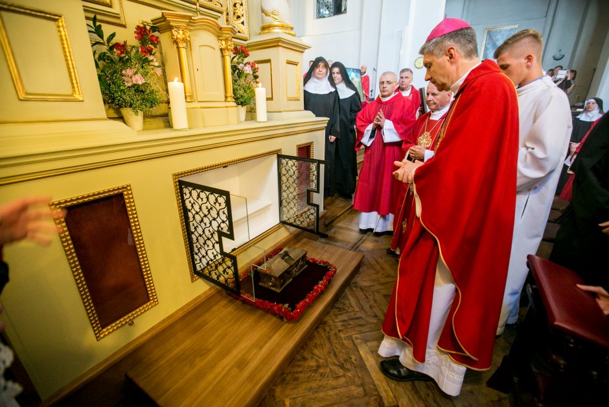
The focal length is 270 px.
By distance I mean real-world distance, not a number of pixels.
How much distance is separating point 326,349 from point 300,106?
8.45 feet

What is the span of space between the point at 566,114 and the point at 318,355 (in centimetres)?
233

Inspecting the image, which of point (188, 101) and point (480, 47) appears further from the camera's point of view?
point (480, 47)

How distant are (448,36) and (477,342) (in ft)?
5.46

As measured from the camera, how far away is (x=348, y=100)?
190 inches

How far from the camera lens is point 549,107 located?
5.60 feet

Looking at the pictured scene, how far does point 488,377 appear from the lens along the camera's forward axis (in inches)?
74.4

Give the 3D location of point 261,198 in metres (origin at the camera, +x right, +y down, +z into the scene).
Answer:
(-0.48, -0.06, 3.02)

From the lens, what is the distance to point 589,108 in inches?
210

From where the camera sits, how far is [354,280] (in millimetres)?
2881

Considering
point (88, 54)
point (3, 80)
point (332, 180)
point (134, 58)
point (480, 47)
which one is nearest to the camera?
point (3, 80)

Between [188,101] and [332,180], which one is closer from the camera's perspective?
[188,101]

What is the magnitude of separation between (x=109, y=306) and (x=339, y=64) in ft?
15.8

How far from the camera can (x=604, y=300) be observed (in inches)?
46.1

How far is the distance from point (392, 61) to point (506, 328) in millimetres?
7406

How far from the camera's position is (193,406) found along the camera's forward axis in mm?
1489

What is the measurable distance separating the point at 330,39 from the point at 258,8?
6.79 m

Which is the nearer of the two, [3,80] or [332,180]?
[3,80]

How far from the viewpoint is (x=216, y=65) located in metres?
2.16

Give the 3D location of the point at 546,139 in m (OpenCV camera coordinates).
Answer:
(1.48, -0.39, 1.66)

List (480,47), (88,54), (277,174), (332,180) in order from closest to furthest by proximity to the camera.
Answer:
(88,54), (277,174), (332,180), (480,47)

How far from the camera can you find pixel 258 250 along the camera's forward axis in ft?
9.10

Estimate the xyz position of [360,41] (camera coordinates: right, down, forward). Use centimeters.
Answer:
(172, -498, 837)
